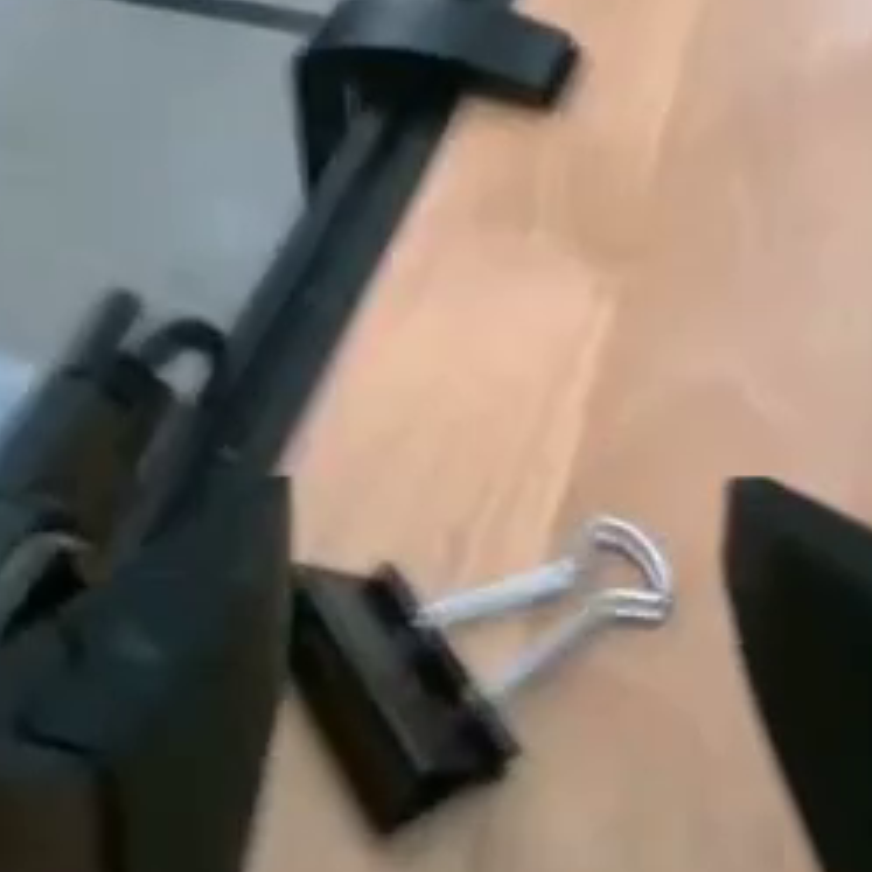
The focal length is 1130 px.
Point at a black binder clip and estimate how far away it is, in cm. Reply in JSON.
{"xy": [418, 737], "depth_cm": 14.7}
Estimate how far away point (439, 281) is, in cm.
21.3
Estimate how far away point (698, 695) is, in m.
0.156
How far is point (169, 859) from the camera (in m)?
0.069
